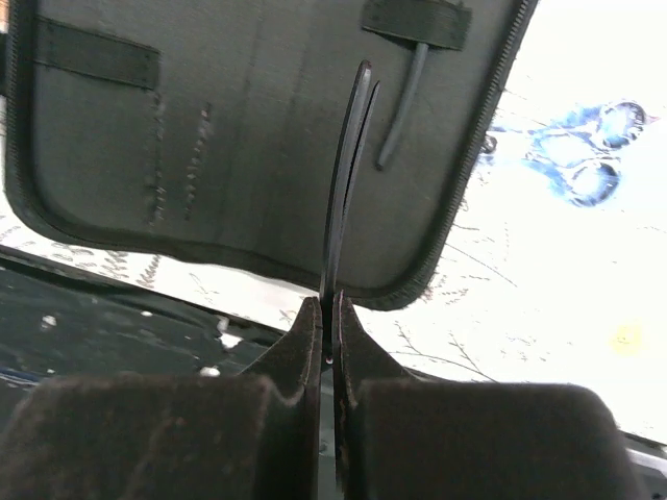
true width of the strap located at (73, 49) ... 18 millimetres
the strap located at (73, 49) distance from the black pouch located at (174, 127) ... 51 millimetres
